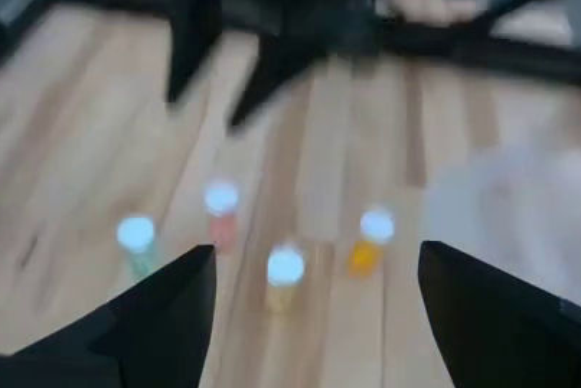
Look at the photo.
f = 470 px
From the fingertips, how far forward (along the gripper axis) is the orange bottle at (374, 238)? No need to be exact.
23 centimetres
Is the greenish bottle at (137, 241) still farther away than 50 centimetres along the line the tool tip is pointing? Write 1 for yes and 0 for no.
0
sideways offset the orange bottle at (374, 238) vs gripper
No need to be exact.
Right: 7 centimetres
Is the greenish bottle at (137, 241) to your left, gripper-wise? Write 1 for yes and 0 for no.
1
